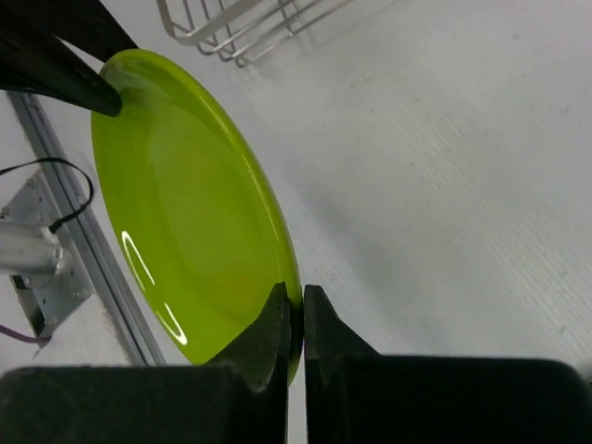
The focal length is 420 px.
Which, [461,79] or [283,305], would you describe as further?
[461,79]

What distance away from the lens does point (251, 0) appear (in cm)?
32.1

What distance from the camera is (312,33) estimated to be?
42.1cm

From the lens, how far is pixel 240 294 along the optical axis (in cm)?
19.0

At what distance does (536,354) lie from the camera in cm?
30.9

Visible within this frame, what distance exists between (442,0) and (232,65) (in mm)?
219

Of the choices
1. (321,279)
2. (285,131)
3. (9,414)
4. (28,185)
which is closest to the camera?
(9,414)

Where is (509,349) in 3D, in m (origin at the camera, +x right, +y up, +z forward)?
(0.163, -0.098, 0.317)

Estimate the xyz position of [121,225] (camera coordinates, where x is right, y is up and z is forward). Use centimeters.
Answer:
(-9.4, -0.2, 22.6)

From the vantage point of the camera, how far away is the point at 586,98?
1.035 feet

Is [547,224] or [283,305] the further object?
[547,224]

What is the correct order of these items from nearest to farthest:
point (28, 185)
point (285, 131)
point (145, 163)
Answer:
point (145, 163) → point (285, 131) → point (28, 185)

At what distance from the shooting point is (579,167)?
312 millimetres

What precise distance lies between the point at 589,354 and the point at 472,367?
337mm

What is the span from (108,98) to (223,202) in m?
0.06

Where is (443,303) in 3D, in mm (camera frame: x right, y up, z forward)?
(121, -67, 341)

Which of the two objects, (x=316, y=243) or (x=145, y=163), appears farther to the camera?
(x=316, y=243)

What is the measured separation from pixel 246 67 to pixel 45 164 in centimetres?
31.1

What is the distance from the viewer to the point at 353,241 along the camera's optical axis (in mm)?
379

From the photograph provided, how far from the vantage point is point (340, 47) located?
0.41 m

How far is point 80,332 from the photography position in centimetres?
50.0

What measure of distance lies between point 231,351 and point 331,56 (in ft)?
1.24

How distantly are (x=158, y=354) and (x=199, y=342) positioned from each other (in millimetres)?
279
